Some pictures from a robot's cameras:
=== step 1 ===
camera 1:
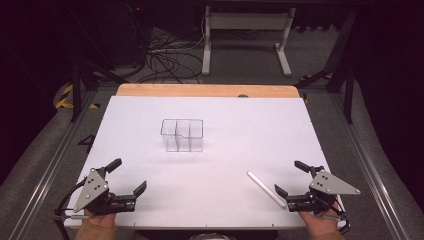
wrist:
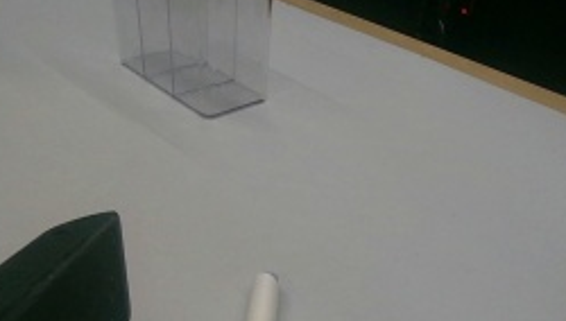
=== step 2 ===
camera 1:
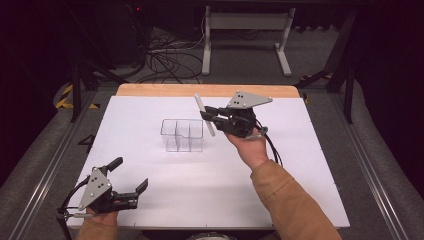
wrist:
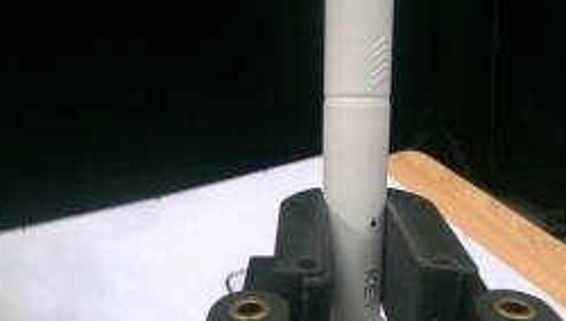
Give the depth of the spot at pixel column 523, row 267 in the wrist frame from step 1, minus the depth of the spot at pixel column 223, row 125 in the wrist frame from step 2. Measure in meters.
-0.785 m
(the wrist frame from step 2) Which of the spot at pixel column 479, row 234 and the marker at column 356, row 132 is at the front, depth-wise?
the marker at column 356, row 132
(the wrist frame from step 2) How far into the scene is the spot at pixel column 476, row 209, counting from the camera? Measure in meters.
0.539 m
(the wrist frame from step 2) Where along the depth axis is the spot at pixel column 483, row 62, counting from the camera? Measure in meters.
1.464 m
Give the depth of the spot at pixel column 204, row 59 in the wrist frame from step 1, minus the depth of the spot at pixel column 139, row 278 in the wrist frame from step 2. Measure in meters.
-0.076 m
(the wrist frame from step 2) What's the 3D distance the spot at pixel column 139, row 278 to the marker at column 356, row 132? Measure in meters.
0.377 m
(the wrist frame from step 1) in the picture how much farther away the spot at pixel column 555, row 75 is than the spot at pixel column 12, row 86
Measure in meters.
1.474 m
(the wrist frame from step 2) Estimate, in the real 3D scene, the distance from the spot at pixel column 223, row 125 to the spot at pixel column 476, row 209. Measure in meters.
0.621 m
